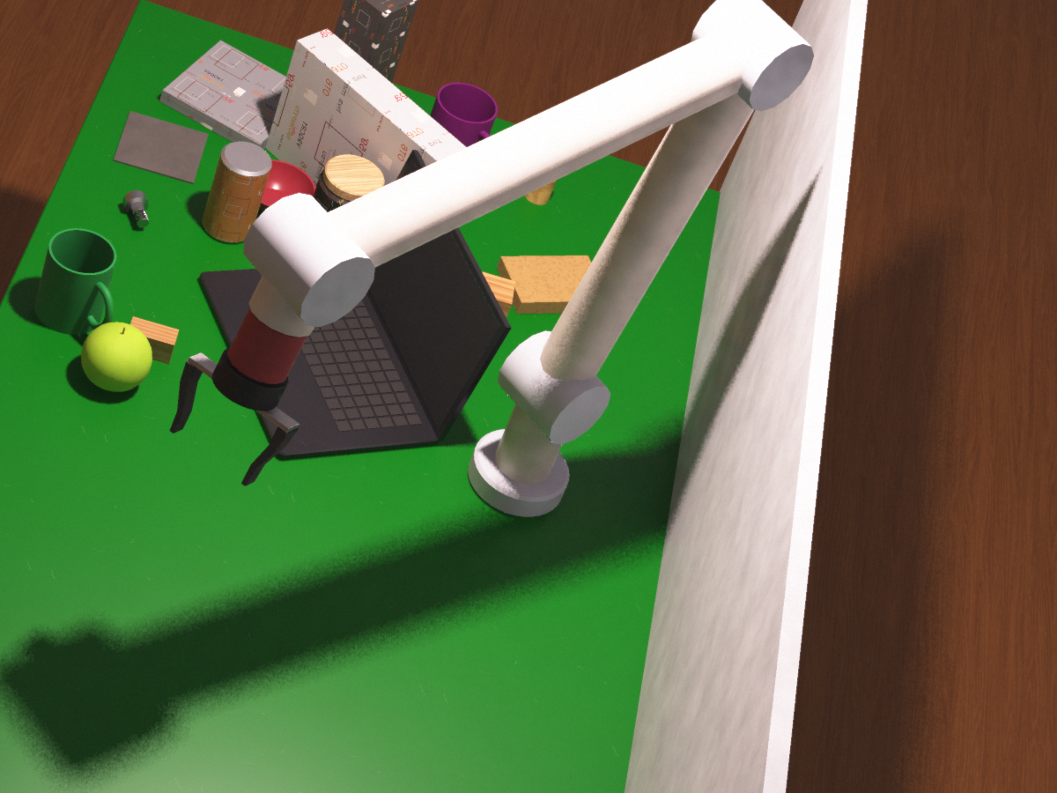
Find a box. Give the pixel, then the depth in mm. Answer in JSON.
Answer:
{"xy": [543, 281], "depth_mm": 3715}

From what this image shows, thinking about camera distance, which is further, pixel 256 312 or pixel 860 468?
pixel 860 468

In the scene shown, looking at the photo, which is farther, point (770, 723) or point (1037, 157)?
point (1037, 157)

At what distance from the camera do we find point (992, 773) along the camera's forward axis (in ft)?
14.268

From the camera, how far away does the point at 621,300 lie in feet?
10.631

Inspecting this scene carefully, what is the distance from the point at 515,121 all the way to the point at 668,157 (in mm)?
2053

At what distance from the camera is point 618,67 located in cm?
539.2

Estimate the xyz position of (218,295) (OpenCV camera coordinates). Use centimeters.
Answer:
(-38.8, -12.6, 352.8)

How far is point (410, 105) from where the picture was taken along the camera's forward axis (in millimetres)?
3627

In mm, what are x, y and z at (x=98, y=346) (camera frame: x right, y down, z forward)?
(-507, -59, 3323)

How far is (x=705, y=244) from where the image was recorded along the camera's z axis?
390.7 centimetres

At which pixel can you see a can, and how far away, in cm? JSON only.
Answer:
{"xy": [236, 191], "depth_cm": 355.8}

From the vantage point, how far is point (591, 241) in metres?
3.839

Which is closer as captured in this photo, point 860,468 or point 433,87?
point 860,468

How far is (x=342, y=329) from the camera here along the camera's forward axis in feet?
11.645

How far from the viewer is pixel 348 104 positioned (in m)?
3.635

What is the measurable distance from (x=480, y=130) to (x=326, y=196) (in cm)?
30.3

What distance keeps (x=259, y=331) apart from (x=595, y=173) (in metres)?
1.185

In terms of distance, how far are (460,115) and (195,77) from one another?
0.364 m
